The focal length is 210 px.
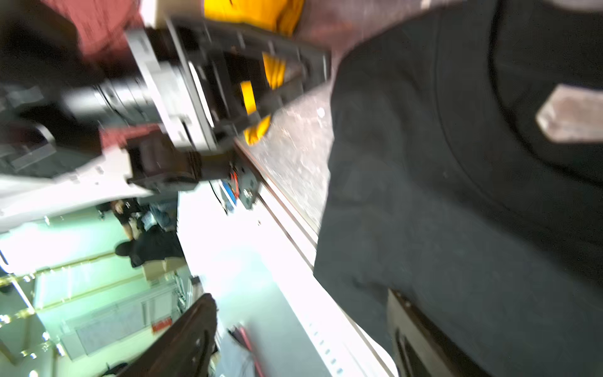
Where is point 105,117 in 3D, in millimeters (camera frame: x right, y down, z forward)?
(-155, -51, 170)

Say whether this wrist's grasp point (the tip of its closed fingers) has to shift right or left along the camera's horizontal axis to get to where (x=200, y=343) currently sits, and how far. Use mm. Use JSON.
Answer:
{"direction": "left", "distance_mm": 38}

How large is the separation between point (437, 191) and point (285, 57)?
133mm

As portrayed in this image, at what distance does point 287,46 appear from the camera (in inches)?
4.82

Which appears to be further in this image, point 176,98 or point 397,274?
point 397,274

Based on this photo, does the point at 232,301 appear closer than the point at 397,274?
No

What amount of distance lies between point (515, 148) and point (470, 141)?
2.1 centimetres

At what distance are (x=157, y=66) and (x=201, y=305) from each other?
12.2 cm

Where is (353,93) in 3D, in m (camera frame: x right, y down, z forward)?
(0.052, -0.079, 0.196)

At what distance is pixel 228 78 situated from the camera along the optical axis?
0.130 metres

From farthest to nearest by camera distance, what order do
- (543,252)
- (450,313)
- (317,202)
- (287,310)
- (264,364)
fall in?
(264,364)
(287,310)
(317,202)
(450,313)
(543,252)

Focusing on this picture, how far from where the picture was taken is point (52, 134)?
15.7 cm

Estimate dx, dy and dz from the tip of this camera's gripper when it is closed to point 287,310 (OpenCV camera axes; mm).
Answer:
(-16, 129, 229)

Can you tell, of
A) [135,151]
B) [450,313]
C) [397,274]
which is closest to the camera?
[450,313]

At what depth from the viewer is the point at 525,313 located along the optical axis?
123mm

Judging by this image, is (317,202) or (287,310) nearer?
(317,202)

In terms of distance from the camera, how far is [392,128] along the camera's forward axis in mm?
170

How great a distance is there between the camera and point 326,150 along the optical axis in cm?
23.0

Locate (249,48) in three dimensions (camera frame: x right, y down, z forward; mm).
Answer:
(-28, -75, 124)

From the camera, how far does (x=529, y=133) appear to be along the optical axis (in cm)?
11.7

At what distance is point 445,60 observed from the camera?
0.142 m

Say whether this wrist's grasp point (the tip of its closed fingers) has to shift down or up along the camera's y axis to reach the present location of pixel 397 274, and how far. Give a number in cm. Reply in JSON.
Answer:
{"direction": "down", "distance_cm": 2.0}

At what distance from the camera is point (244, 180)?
357 millimetres

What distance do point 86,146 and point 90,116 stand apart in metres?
0.027

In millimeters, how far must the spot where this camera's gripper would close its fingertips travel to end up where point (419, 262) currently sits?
116

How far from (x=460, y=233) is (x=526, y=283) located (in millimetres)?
38

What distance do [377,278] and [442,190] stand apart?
0.312 feet
